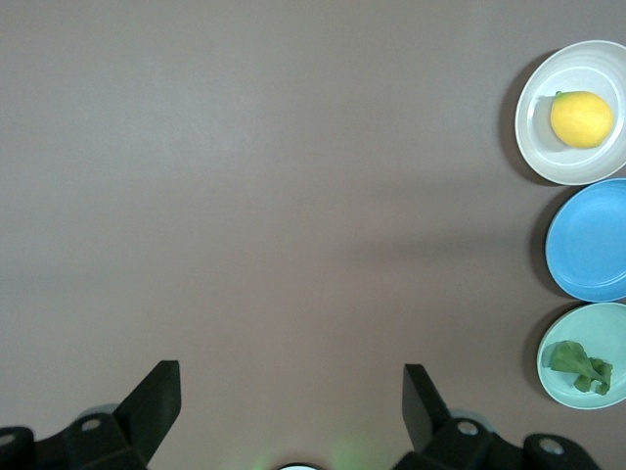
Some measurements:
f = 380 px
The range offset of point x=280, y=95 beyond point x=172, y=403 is 406 mm.
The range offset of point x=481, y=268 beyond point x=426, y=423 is 501 mm.
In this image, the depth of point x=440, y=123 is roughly 563 mm.
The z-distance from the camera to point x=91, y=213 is 587 mm.
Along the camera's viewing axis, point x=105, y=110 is 552 mm out.
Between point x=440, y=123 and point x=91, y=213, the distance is 552 mm.
